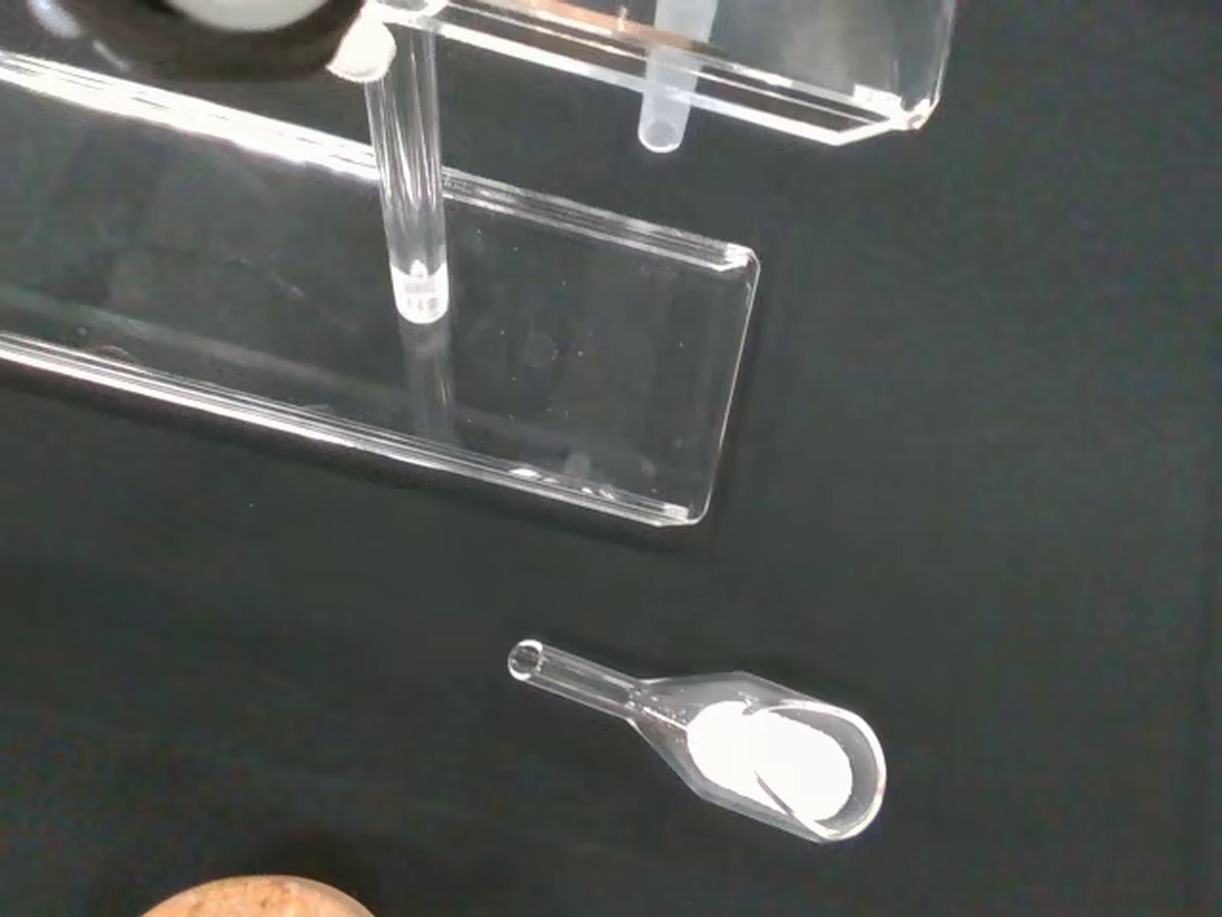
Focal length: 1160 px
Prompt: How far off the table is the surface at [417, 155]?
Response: 8.7 cm.

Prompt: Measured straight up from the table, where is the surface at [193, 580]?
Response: 0.0 cm.

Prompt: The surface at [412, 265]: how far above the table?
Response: 3.5 cm.

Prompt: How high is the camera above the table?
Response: 32.9 cm.

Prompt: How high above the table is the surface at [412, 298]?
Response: 1.7 cm.

